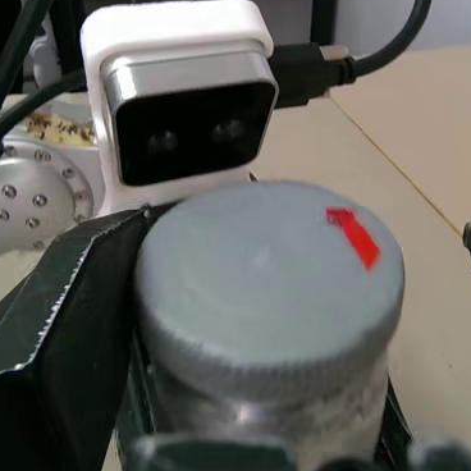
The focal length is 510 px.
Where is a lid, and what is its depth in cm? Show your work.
Pixel: (270, 301)
Edge pixels: (136, 291), (402, 291)
Size in the image = 402 − 136 = 266 px
True size ≈ 4.3 cm
Depth = focal length × true size / size in the image = 510 × 4.3 / 266 = 8.2 cm
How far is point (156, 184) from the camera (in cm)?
13.9
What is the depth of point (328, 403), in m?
0.08
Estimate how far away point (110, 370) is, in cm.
7.4
